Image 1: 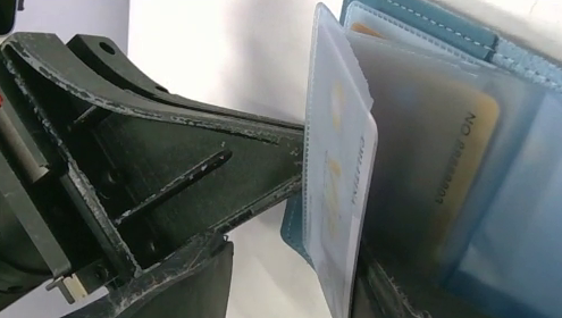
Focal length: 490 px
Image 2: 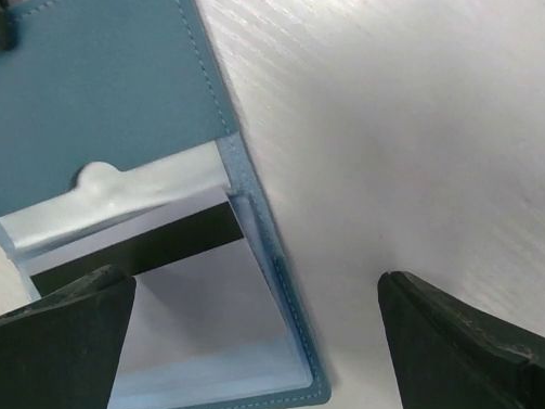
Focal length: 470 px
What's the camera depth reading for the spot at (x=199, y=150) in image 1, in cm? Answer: ~17.9 cm
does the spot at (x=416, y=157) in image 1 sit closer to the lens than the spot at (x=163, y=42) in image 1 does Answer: yep
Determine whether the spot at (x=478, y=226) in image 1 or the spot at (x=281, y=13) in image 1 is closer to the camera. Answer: the spot at (x=478, y=226) in image 1
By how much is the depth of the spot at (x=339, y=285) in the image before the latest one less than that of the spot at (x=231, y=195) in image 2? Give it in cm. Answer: 3.1 cm
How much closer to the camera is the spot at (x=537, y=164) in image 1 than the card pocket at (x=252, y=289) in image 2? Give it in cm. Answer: 5.2 cm
